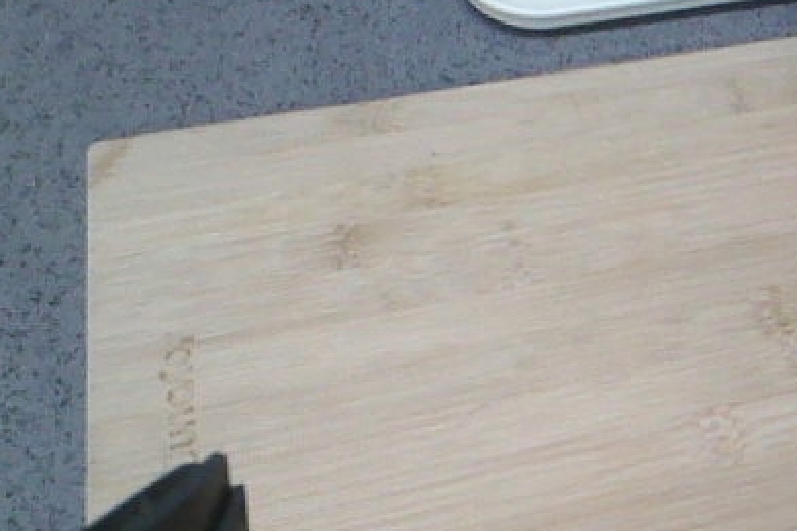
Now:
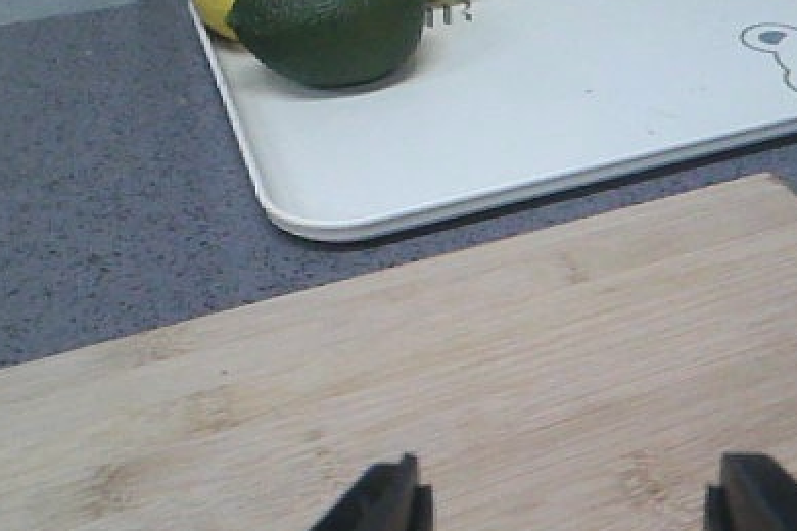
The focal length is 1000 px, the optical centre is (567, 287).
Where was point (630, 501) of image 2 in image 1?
[762, 329]
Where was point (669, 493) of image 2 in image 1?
[795, 327]
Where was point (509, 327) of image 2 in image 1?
[677, 149]
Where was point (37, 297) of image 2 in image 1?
[262, 42]
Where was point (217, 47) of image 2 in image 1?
out of view
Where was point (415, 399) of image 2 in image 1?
[592, 206]
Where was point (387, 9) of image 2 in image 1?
out of view
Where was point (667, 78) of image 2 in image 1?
out of view
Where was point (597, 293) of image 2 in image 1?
[758, 126]
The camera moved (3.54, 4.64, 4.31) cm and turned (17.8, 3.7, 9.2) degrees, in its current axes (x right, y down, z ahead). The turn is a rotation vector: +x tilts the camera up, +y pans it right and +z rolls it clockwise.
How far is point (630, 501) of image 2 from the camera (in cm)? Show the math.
Same point in image 1: (762, 329)
Lens distortion: small
Corrected for the turn = (762, 329) rotated by (-17.8, -3.7, -9.2) degrees = (735, 622)
Disparity in y = 622 - 501 = 121 px
Pixels from centre = 622 - 287 = 335 px
Depth = (focal length * move down - pixels from centre * move ahead) / disparity = (1000 * 4.64 - 335 * 4.31) / 121 = (4640 - 1443.85) / 121 = 3196.15 / 121 = 26.4 cm
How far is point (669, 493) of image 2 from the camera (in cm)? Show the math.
Same point in image 1: (795, 327)
Lens distortion: small
Corrected for the turn = (795, 327) rotated by (-17.8, -3.7, -9.2) degrees = (768, 614)
Disparity in y = 614 - 493 = 121 px
Pixels from centre = 614 - 287 = 327 px
Depth = (focal length * move down - pixels from centre * move ahead) / disparity = (1000 * 4.64 - 327 * 4.31) / 121 = (4640 - 1409.37) / 121 = 3230.63 / 121 = 26.7 cm
